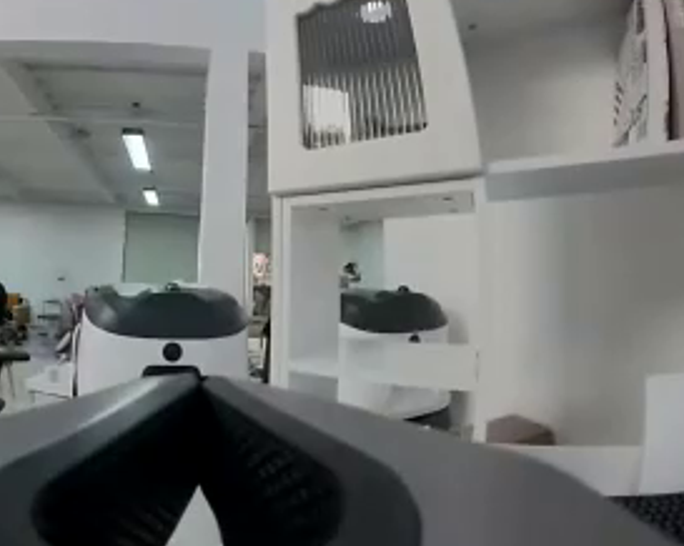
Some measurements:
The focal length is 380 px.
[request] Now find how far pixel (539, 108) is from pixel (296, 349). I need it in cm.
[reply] Roughly 61.3 centimetres in a straight line.
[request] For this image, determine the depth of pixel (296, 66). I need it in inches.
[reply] The depth is 21.6 inches.
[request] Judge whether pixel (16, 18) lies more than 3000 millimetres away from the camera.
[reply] no
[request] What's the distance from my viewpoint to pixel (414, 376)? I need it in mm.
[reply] The camera is 523 millimetres from pixel (414, 376).
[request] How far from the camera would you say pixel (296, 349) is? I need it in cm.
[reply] Approximately 59.5 centimetres.
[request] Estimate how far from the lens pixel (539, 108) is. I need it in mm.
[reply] I'd say 685 millimetres.
